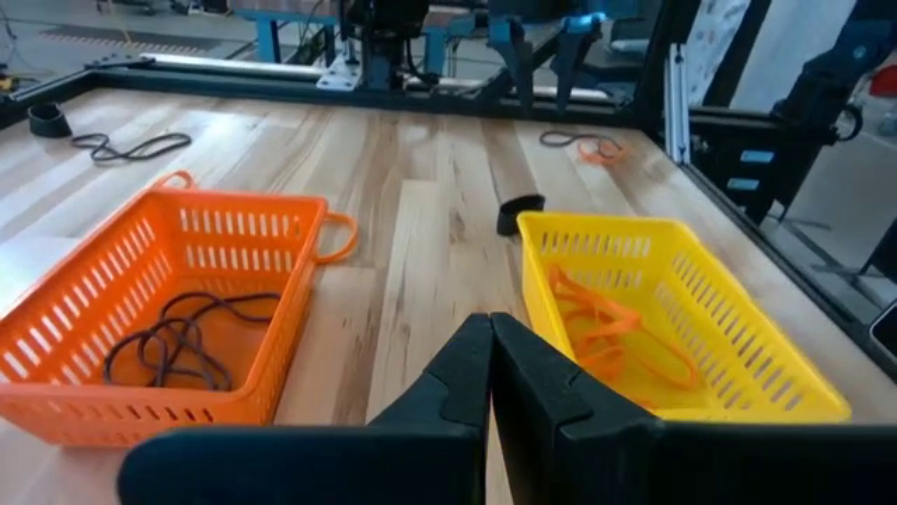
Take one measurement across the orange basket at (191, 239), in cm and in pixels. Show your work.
True size ~ 14.8 cm
Edge pixels: (99, 444), (221, 192)
Size in the image = sqrt((221 - 99)**2 + (444 - 192)**2) = 280 px
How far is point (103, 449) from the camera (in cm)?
19.9
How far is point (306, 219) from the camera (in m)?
0.28
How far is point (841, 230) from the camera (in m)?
2.25
